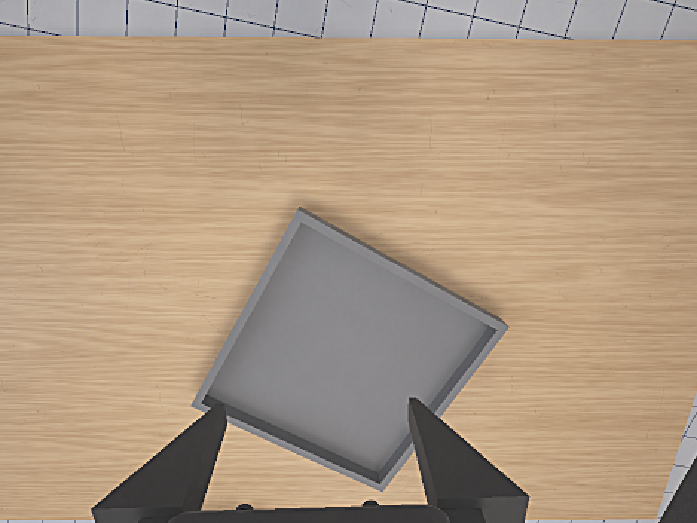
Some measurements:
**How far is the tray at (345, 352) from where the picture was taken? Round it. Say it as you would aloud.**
ten inches

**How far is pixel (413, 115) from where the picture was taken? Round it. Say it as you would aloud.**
nine inches

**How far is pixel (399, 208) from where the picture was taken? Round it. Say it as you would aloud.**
nine inches

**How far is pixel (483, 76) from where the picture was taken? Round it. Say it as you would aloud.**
eight inches

